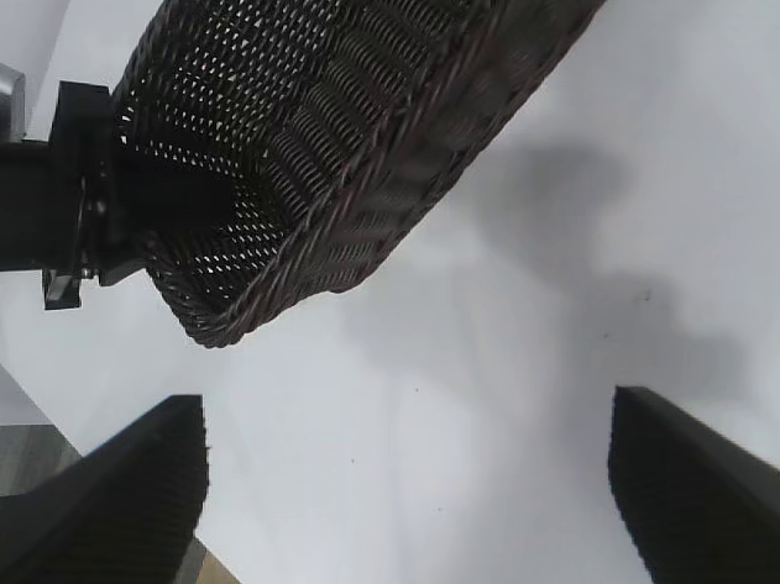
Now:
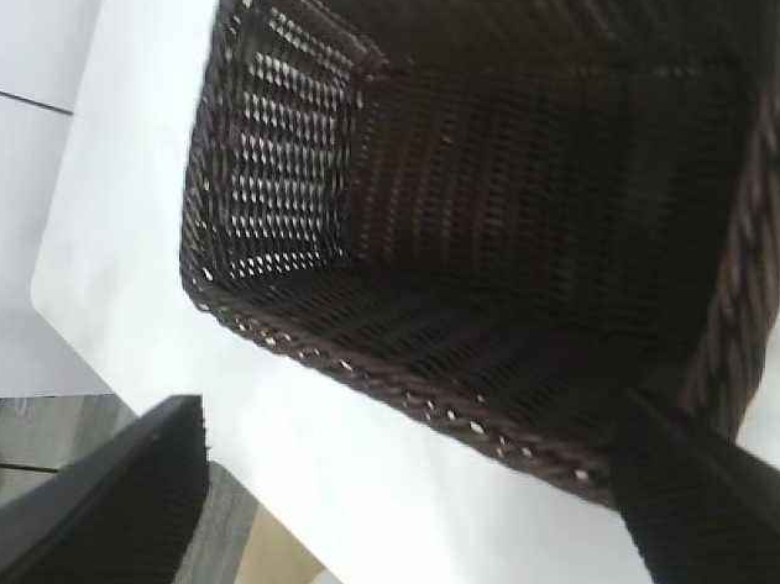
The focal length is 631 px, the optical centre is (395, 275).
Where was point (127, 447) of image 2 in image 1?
on the gripper
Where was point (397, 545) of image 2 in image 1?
out of view
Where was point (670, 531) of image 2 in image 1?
on the gripper
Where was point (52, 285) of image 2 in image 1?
out of view
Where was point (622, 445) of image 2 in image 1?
on the gripper
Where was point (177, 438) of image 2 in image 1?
on the gripper
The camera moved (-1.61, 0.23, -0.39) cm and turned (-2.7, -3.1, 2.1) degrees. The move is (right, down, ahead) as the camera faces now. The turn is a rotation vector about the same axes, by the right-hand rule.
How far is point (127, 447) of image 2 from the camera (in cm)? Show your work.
Same point in image 1: it moves with the camera, so can't triangulate
Estimated depth ~ 9.7 cm
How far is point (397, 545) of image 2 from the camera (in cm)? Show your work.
Same point in image 1: out of view, so can't triangulate
Estimated depth ~ 35.6 cm
